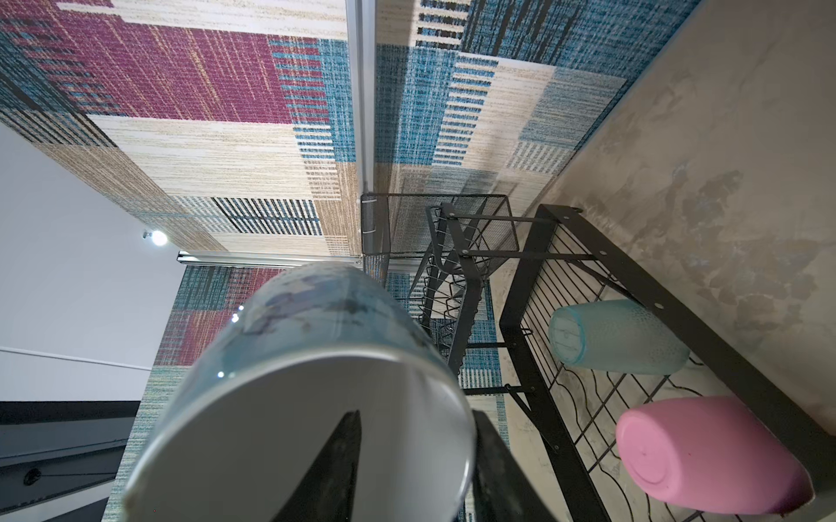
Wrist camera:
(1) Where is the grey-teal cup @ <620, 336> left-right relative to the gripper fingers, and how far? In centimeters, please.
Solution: right: 21.0
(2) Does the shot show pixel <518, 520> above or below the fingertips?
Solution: below
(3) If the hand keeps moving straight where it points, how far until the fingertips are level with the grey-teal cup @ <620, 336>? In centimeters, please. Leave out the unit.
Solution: 17.5
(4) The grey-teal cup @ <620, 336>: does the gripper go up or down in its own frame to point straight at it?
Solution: down
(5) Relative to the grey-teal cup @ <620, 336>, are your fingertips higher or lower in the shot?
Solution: lower
